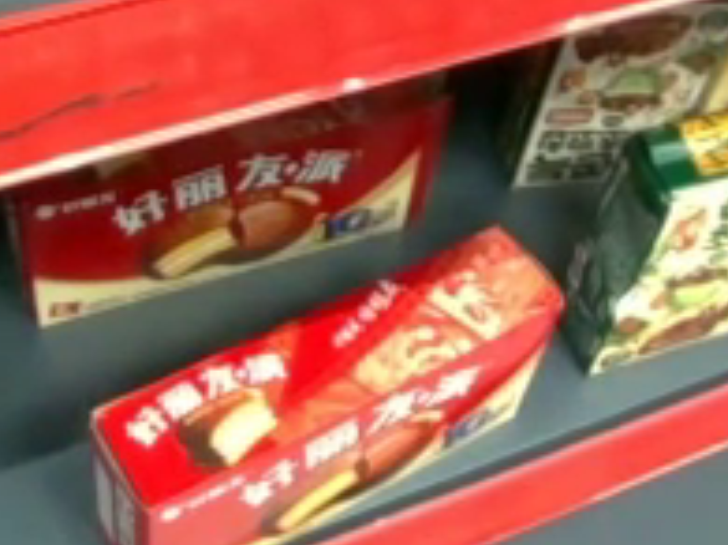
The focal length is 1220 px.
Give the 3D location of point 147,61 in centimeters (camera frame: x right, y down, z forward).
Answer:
(-6.0, -5.7, 32.3)

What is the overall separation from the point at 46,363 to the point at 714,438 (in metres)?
0.423

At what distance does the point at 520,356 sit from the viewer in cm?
66.5

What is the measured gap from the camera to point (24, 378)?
2.236 feet

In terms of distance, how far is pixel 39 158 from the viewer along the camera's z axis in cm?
32.4

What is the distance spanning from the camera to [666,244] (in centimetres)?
66.4

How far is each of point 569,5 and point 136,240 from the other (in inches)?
14.20

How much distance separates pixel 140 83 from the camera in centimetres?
32.7

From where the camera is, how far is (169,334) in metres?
0.711

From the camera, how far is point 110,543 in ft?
2.049

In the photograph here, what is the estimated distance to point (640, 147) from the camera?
25.58 inches

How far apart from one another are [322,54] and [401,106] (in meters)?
0.333

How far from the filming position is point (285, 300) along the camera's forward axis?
2.417 feet

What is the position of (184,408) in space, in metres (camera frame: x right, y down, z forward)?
(-0.088, 0.065, 0.577)

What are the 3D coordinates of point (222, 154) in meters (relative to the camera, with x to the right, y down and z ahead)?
(-0.079, -0.064, 0.646)

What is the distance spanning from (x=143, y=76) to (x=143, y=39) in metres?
0.011

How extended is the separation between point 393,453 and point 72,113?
1.219 ft
